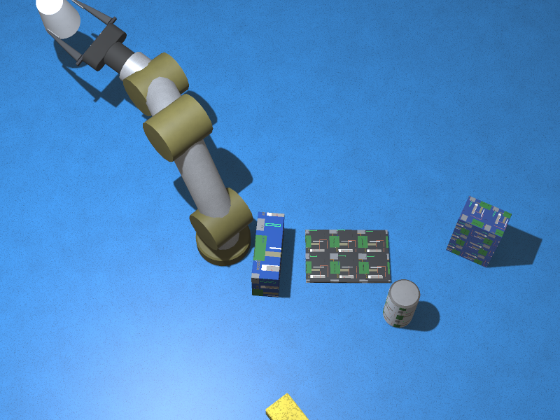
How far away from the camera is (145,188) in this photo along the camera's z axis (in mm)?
2096

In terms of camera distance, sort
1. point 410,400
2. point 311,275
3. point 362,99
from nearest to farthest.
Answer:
point 410,400 < point 311,275 < point 362,99

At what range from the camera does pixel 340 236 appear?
2.029 m

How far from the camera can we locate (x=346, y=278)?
1980mm

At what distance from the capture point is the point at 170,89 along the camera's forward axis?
1.805 meters

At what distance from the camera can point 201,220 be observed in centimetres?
187.2

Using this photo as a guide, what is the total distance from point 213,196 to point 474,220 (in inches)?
22.03

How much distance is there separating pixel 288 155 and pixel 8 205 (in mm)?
676

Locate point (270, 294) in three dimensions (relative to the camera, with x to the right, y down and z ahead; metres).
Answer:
(-0.021, 0.188, 1.954)

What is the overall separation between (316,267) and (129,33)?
2.725 feet

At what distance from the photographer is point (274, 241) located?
192.1 centimetres

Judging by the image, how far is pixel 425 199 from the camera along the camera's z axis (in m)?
2.087

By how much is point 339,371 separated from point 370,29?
94.1 centimetres

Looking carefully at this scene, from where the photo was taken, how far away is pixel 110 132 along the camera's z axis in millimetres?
2170

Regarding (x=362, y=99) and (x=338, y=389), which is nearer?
(x=338, y=389)

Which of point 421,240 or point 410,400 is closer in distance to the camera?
point 410,400

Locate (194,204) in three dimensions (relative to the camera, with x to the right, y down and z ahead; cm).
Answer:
(-20.3, -1.4, 207.7)

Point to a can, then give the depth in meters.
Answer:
(401, 303), 1.832 meters
